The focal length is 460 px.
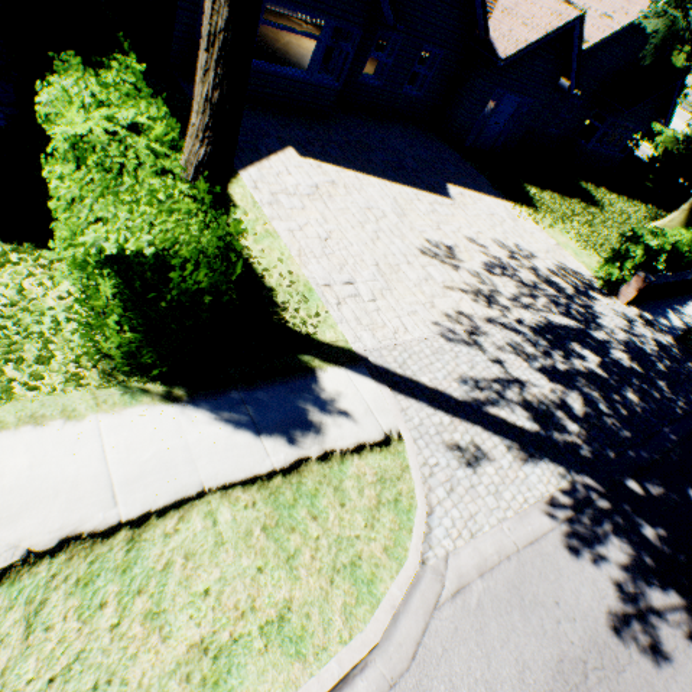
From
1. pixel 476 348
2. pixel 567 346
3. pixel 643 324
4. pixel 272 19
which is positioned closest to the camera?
pixel 476 348

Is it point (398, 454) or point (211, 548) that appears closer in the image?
point (211, 548)

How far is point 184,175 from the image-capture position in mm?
5178

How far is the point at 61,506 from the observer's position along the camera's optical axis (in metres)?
4.29

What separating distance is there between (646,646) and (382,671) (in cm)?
370

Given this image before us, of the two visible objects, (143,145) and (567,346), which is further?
(567,346)

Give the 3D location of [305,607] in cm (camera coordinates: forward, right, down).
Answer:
(460, -40, 251)

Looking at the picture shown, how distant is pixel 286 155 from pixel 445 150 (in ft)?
25.8

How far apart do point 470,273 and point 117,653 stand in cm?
951

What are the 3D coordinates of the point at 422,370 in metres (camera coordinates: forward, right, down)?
(7.78, 1.27, 0.39)

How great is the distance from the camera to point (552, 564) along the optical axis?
20.5 ft

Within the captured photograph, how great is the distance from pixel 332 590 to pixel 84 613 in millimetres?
2237

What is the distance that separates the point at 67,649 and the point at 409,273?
8.05m

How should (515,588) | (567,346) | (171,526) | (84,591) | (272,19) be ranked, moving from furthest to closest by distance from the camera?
(272,19) > (567,346) > (515,588) > (171,526) > (84,591)

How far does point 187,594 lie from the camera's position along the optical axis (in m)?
4.26

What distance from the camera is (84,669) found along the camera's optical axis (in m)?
3.66

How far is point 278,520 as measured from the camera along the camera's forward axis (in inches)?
198

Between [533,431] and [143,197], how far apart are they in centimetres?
678

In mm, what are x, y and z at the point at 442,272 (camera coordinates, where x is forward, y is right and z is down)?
(10410, 2173, -1692)

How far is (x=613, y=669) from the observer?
5.61m

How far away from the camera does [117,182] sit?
411 cm

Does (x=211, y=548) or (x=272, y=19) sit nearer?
(x=211, y=548)

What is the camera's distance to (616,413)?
9207mm
